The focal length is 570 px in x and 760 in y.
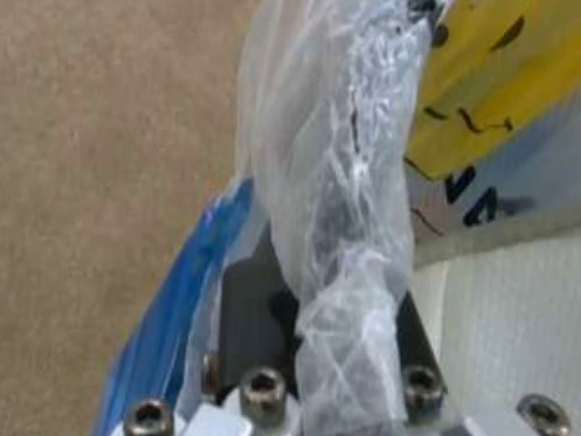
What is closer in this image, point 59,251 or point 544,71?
point 544,71

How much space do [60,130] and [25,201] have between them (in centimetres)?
6.5

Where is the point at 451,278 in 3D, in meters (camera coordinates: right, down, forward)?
(0.061, 0.017, 0.218)

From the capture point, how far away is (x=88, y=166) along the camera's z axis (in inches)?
19.83

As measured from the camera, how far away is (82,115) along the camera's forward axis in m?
0.52

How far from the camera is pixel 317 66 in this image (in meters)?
0.12

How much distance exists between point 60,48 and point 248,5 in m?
0.22

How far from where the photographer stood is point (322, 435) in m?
0.10

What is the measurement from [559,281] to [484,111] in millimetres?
55

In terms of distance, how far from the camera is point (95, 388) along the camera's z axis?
0.43 m

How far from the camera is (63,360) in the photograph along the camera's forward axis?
43.0cm

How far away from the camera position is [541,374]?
203mm

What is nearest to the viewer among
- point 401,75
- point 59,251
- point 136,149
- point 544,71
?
point 401,75

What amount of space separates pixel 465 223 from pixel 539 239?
2.5 centimetres

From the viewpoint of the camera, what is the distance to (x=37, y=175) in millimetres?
481

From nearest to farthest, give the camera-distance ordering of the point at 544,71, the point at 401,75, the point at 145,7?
the point at 401,75, the point at 544,71, the point at 145,7

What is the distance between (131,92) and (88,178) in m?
0.09

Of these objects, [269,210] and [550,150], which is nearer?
[269,210]

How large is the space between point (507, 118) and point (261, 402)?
0.13m

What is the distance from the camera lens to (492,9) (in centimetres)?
15.8

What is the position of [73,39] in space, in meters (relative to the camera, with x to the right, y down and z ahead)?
(-0.213, -0.132, 0.550)

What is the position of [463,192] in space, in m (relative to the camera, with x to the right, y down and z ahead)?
(0.062, -0.007, 0.207)

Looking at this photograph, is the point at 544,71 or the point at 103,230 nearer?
the point at 544,71
